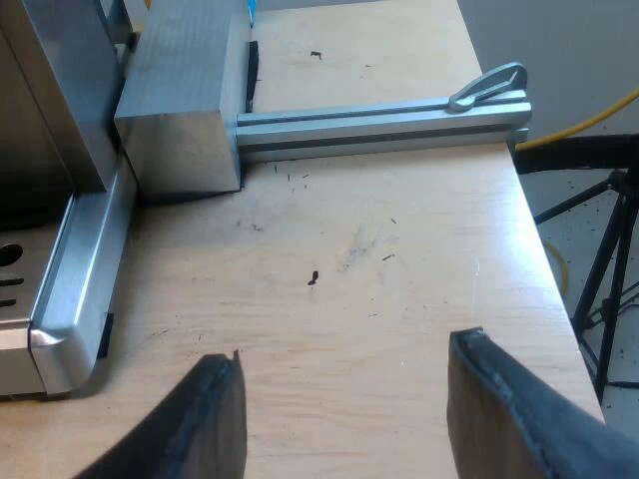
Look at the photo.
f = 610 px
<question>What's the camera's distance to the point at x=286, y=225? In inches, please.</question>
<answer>18.3 in</answer>
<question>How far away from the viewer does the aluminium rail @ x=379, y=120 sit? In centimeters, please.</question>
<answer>49.4 cm</answer>
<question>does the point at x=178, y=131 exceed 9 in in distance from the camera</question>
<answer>Yes</answer>
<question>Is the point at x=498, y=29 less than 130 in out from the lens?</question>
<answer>Yes</answer>
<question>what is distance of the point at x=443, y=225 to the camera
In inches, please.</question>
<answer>17.7 in</answer>
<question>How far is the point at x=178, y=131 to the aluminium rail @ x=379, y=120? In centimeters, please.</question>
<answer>16.0 cm</answer>
